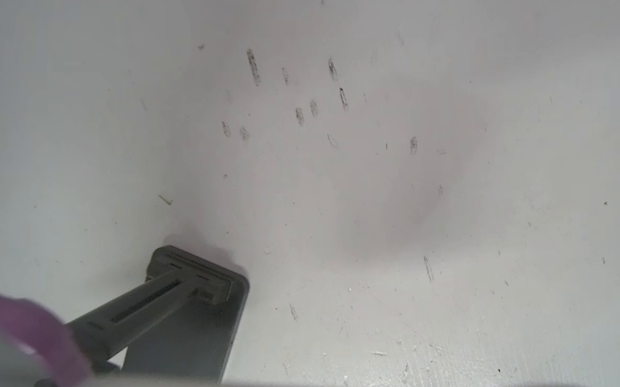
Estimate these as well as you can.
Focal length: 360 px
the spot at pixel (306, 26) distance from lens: 9.9 in
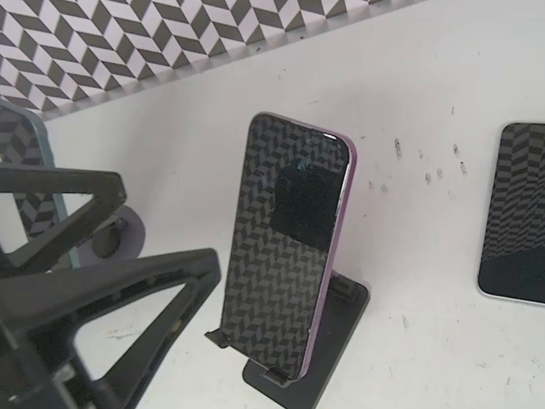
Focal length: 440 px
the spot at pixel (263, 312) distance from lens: 11.2 in
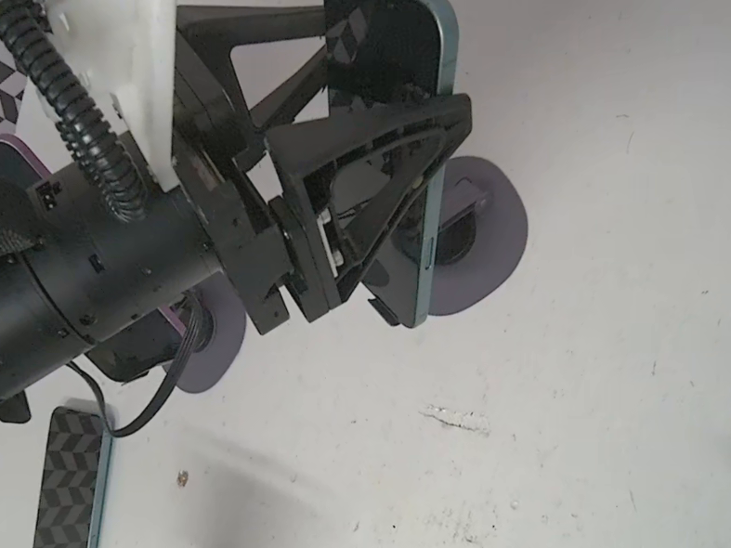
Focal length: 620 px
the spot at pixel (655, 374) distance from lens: 12.4 in
